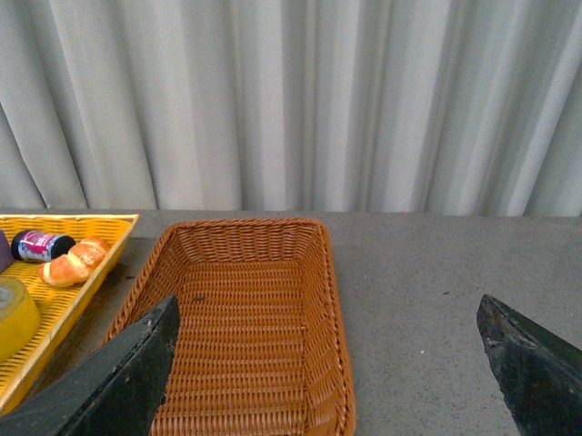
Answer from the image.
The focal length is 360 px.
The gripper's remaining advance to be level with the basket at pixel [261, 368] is 18.4 cm.
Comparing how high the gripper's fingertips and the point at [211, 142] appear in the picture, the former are lower.
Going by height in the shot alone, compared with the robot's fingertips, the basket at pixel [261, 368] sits lower.
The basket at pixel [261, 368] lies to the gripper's left.
